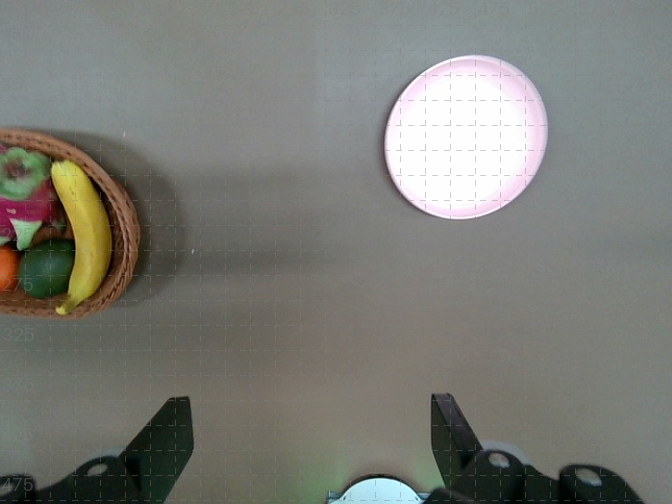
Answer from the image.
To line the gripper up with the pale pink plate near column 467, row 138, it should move 7.0 inches right and 6.5 inches up.
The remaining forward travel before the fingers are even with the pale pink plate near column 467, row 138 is 14.5 inches.
